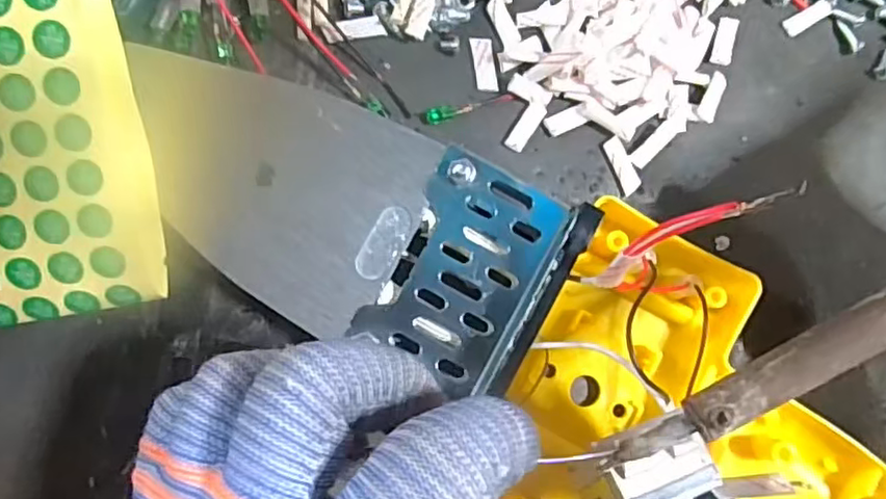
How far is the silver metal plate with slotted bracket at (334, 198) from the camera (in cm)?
20.2
